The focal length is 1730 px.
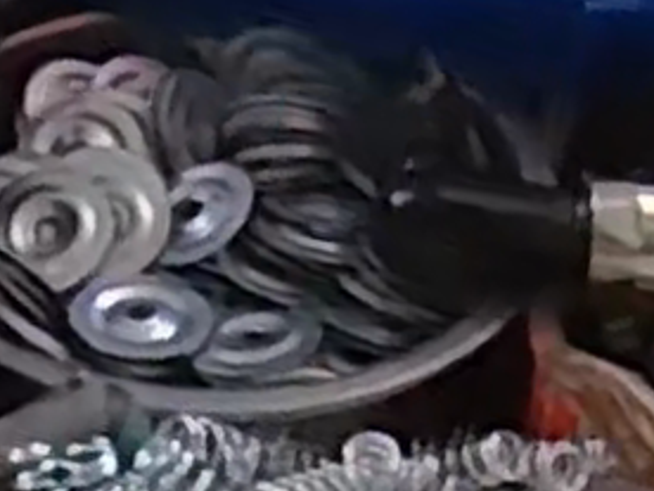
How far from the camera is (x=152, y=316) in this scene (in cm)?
44.6

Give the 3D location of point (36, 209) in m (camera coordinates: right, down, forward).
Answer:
(-0.080, -0.010, 0.471)

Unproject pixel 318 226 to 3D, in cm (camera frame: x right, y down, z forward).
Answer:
(-0.2, -0.5, 47.2)

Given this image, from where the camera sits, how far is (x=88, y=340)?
0.442m

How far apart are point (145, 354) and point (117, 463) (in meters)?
0.088

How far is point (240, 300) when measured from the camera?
0.460 m

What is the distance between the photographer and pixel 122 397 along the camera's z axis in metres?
0.369

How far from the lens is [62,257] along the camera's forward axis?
0.464 meters

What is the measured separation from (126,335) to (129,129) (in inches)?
2.91

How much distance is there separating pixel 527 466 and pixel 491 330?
0.114 ft

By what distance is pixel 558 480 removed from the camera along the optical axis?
16.29 inches

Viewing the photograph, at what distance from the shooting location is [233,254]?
0.463 metres

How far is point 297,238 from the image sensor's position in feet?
1.521

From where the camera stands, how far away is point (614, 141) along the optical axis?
50.5 cm

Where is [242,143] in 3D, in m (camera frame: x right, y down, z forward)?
(-0.025, -0.030, 0.505)
